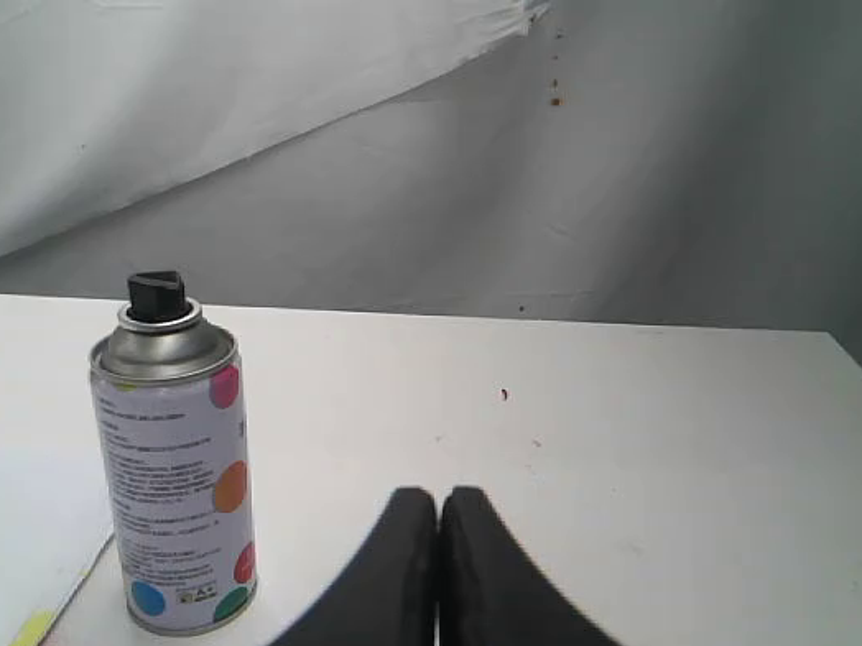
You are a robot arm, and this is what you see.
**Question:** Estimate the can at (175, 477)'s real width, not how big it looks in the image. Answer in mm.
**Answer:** ~58 mm.

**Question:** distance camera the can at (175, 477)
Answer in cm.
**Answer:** ~33.4 cm.

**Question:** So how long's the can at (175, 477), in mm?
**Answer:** ~165 mm.

